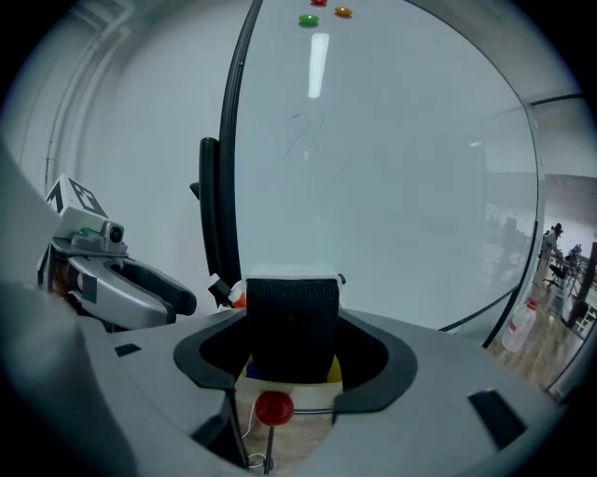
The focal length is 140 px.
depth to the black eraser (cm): 7.8
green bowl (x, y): No green bowl visible.
